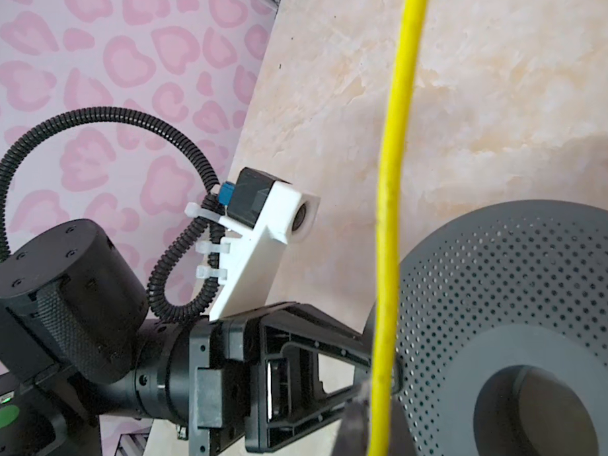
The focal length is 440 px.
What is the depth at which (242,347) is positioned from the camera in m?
0.245

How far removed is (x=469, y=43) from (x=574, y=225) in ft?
0.768

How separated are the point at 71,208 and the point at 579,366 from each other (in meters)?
0.673

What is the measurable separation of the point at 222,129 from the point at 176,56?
131mm

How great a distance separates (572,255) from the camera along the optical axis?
0.204m

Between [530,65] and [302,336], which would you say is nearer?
[302,336]

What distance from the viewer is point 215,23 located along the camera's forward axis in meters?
0.766

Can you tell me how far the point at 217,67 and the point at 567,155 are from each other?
0.634 m

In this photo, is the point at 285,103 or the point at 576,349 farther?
the point at 285,103

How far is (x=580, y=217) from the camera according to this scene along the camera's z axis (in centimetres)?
20.3

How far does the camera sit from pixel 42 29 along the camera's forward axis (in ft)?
2.106

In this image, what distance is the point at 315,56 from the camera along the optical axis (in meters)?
0.591

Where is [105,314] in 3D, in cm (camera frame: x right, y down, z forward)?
(-10.6, 4.3, 27.1)

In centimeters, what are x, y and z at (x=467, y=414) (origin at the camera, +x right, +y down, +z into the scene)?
(8.8, 9.1, 23.6)

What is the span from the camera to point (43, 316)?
253 millimetres

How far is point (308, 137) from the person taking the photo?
554 millimetres

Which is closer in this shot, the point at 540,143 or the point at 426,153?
the point at 540,143
